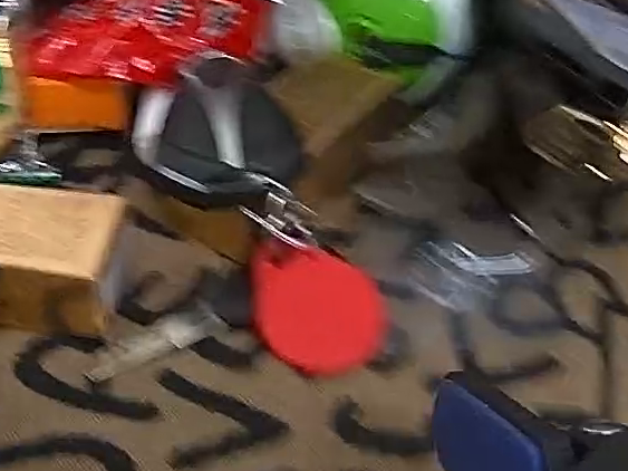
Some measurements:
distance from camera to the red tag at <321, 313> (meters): 0.205
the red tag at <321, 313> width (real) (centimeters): 3.4
